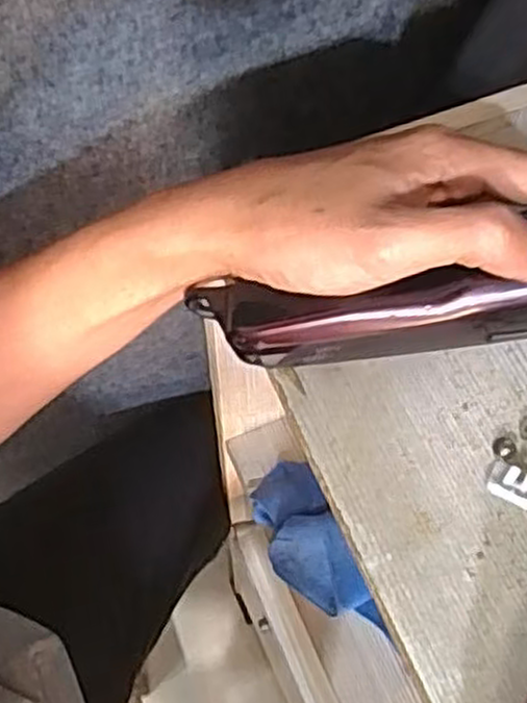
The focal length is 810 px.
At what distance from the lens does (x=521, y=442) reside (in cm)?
32.6

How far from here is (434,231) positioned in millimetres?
275

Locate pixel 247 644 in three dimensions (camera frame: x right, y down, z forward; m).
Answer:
(-0.023, 0.412, 1.130)

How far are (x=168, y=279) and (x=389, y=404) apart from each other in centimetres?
10.4

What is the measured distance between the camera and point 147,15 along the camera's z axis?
1.367ft

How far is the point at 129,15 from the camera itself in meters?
0.412

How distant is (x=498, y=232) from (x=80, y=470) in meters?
0.541

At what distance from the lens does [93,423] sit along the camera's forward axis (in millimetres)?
776

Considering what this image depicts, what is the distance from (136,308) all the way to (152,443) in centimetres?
43.1

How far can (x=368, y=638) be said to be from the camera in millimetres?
547

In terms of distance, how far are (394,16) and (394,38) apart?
0.74 inches

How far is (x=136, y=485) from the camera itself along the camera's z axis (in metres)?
0.733

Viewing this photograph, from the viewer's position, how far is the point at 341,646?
54.9cm

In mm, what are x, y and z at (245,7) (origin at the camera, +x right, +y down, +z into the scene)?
(-10, -185, 441)

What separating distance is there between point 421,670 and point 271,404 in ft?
0.986

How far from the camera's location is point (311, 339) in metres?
0.317

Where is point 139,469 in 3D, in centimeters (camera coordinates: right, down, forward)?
(-11.4, 10.9, 74.0)
